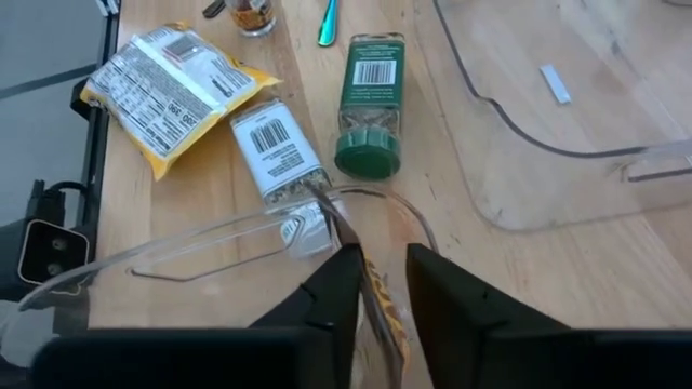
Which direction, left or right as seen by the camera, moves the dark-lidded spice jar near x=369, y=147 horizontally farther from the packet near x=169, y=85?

Right.

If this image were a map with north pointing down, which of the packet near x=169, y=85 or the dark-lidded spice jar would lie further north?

The dark-lidded spice jar.

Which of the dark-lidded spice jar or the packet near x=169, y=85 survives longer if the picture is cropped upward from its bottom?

The packet.

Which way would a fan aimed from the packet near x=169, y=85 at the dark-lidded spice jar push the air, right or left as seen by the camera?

Right.

